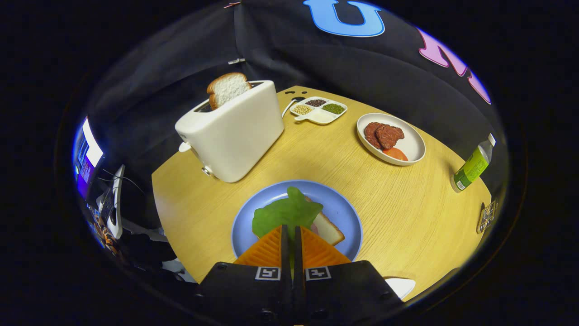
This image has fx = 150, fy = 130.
* **deeper object, the small divided dish located at (x=320, y=110) vs the tomato slice located at (x=395, y=153):** the small divided dish
* **deeper object, the white toaster located at (x=235, y=136) vs the white plate located at (x=411, y=144):** the white plate
* **deeper object, the point at (x=251, y=192) vs the blue plate located at (x=348, y=213):** the point at (x=251, y=192)
* **deeper object, the point at (x=305, y=72) vs the point at (x=249, y=135):** the point at (x=305, y=72)
* **the point at (x=357, y=183) observed depth:** 10.6 inches
* **dist the white toaster located at (x=235, y=136) to the tomato slice located at (x=395, y=153):** 13.8 inches
